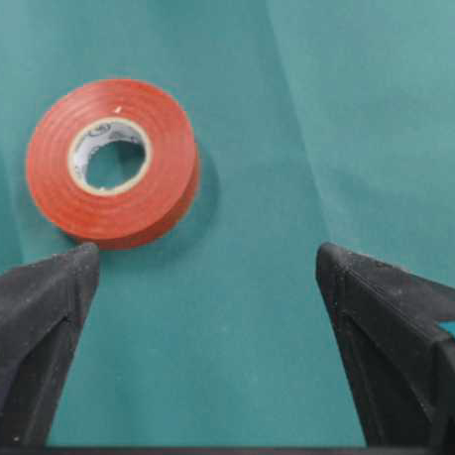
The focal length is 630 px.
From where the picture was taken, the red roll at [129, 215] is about 0.26 m away.
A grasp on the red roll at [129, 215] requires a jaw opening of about 0.07 m.
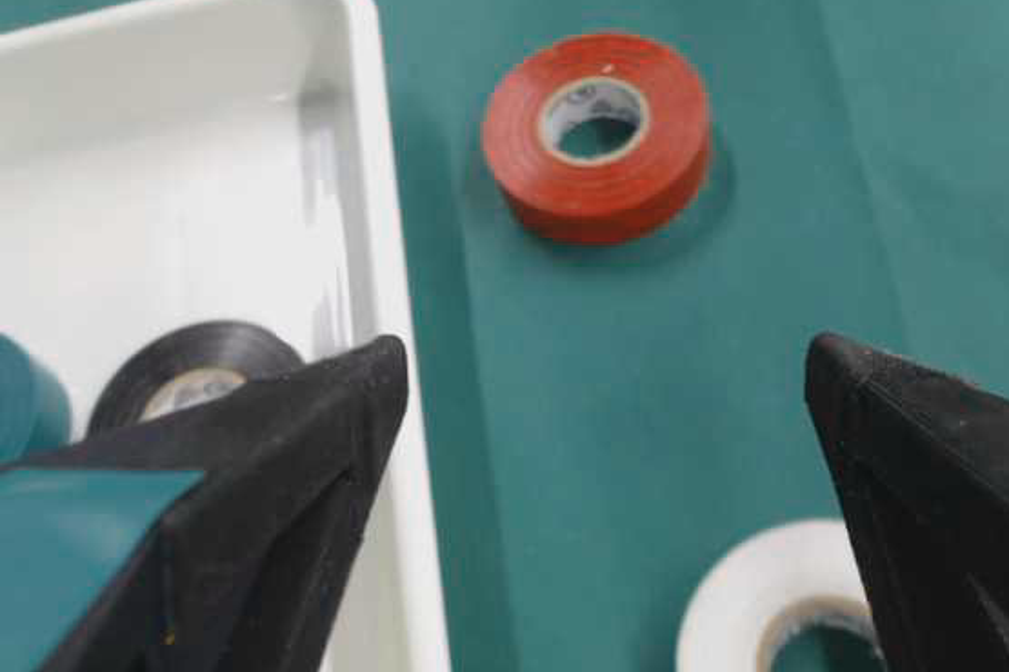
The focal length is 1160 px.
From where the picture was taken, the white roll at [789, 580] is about 0.30 m away.
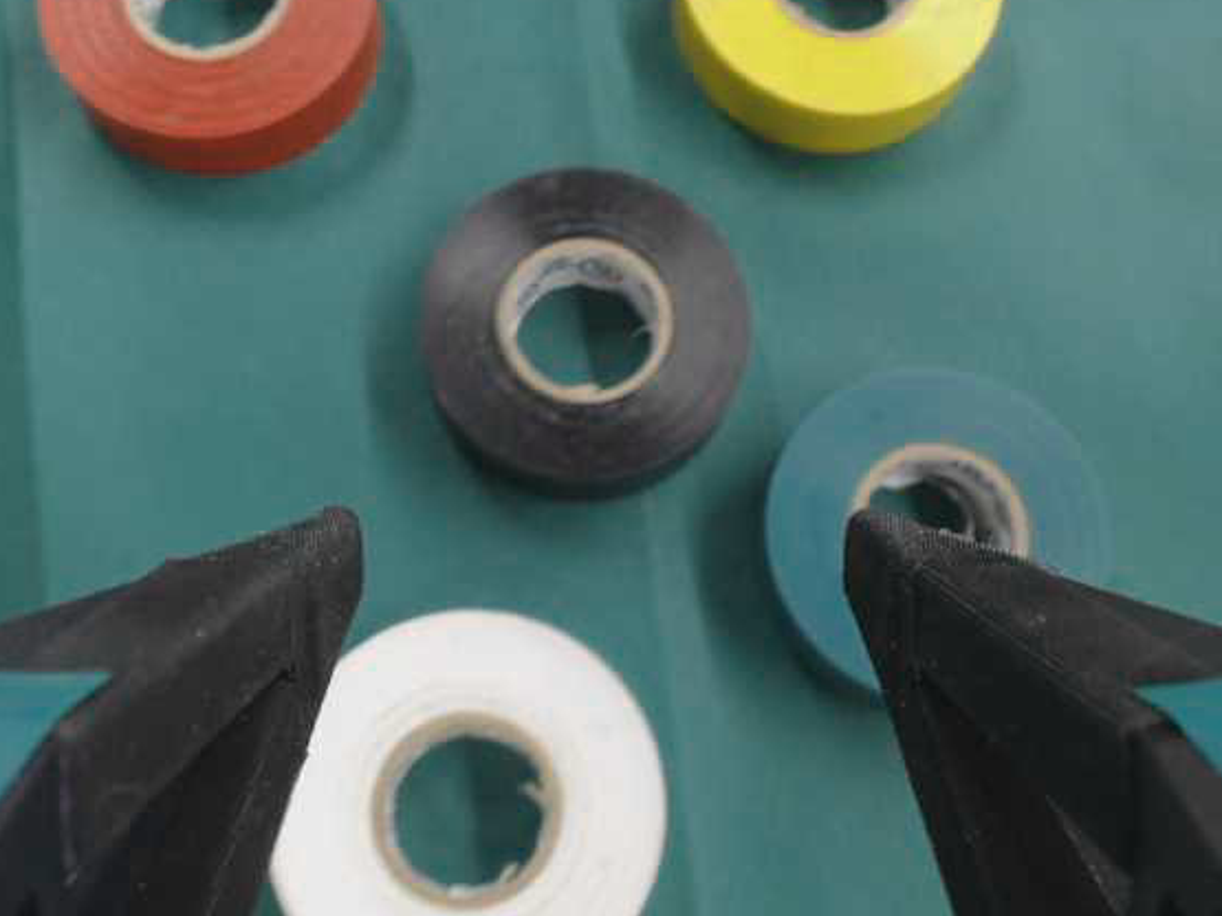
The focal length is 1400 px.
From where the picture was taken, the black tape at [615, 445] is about 0.29 m away.
